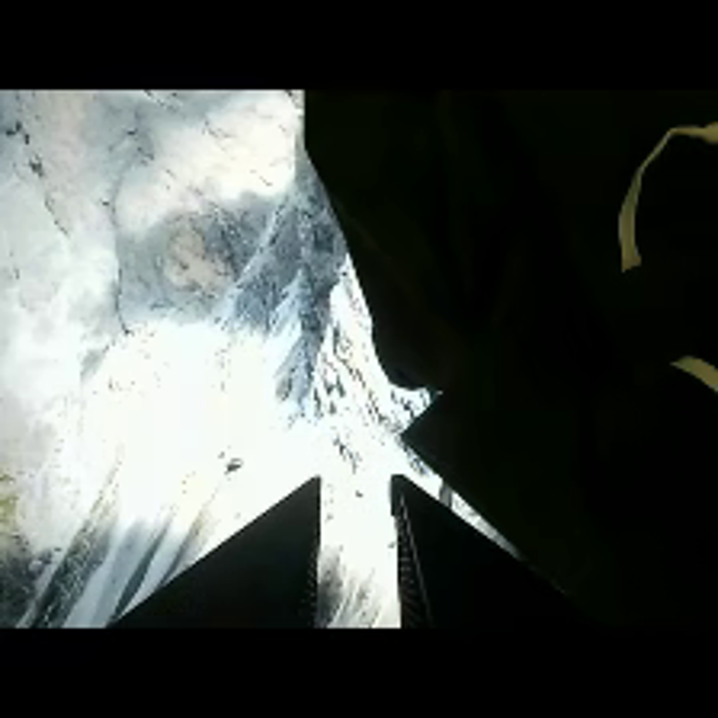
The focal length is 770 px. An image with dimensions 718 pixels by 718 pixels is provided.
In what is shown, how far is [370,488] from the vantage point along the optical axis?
0.501 metres

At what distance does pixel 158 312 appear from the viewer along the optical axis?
538 mm

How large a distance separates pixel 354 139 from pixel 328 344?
0.434ft

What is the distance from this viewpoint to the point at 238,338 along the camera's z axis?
52.5 cm

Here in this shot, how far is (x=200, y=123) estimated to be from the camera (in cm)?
54.3

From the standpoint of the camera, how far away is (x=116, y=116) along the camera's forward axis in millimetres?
554

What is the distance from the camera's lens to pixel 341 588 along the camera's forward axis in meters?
0.500

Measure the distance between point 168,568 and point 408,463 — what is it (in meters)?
0.179

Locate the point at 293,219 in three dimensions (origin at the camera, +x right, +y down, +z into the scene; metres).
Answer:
(-0.028, -0.104, 0.525)

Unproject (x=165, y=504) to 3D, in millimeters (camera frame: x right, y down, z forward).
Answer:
(-116, 91, 527)

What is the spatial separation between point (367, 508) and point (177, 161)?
0.275m

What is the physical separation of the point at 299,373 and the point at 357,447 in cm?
6.3

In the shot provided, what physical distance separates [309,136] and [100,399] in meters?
0.230

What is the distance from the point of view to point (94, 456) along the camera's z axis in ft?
1.766

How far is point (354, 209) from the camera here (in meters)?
0.463

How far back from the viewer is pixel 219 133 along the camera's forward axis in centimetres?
54.0

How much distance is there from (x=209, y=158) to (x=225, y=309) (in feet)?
0.354

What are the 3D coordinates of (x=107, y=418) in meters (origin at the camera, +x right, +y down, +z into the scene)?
(-0.159, 0.032, 0.539)
